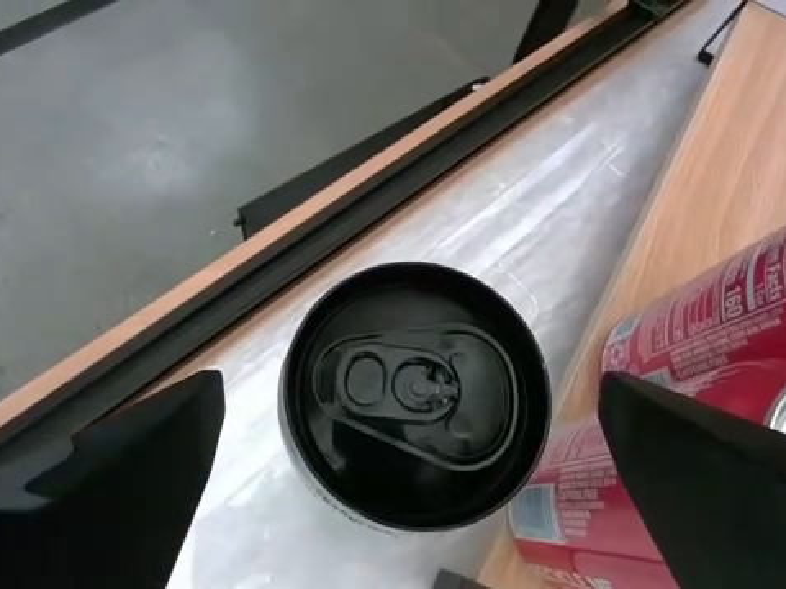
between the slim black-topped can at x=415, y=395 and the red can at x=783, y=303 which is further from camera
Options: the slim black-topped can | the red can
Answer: the red can
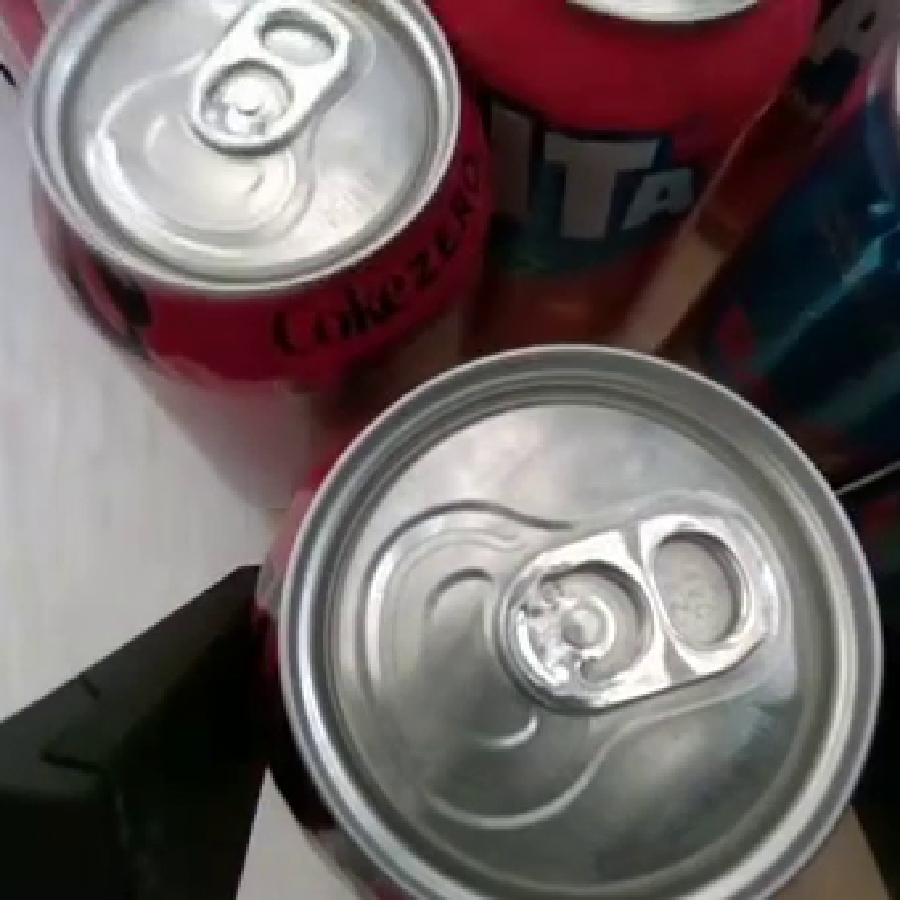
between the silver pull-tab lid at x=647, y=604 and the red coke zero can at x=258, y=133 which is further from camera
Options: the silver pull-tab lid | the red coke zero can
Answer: the red coke zero can
